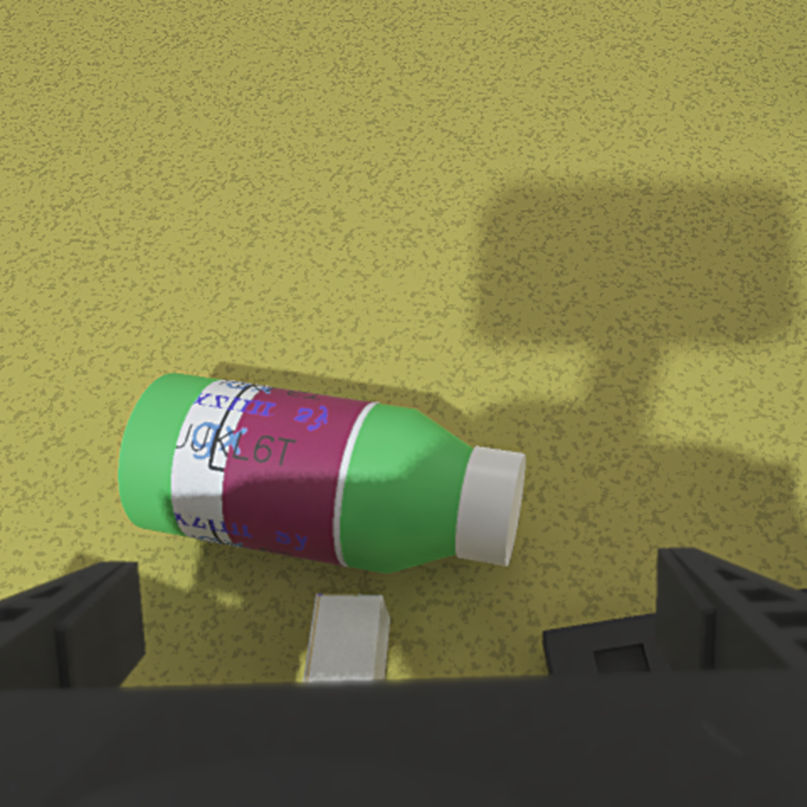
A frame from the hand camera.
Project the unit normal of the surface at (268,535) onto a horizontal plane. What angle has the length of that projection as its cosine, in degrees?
13
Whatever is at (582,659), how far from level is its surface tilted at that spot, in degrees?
0
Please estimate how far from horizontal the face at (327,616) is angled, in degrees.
0
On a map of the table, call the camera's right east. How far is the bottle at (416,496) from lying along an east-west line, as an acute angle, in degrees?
15
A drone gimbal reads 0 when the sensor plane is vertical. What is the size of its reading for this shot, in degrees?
55
